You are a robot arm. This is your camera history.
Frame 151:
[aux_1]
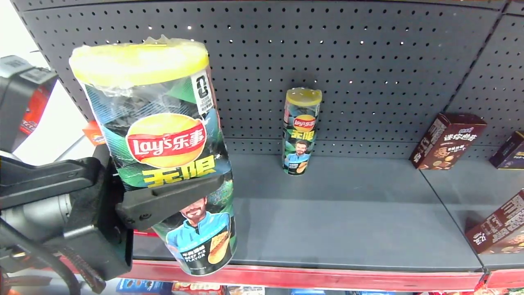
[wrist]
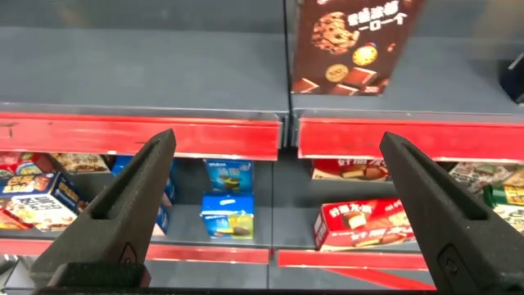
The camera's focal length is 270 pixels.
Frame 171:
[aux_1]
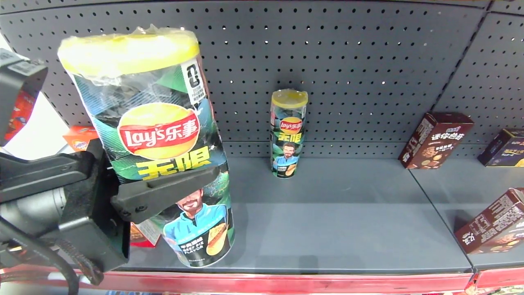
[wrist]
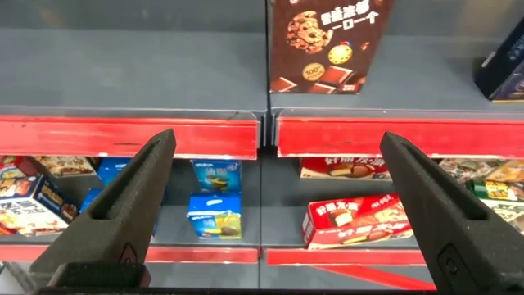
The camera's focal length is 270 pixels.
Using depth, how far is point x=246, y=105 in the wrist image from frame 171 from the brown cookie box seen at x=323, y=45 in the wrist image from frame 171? ~8.7 cm
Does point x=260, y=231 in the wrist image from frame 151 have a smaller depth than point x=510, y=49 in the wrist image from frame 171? no
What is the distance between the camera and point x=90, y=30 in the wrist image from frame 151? ~33.5 cm
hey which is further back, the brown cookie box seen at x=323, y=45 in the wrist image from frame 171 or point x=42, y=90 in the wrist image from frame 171 point x=42, y=90 in the wrist image from frame 171
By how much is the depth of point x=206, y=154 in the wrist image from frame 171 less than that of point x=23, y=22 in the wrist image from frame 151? 8.1 cm
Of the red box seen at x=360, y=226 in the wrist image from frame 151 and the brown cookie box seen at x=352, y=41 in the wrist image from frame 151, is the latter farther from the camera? no
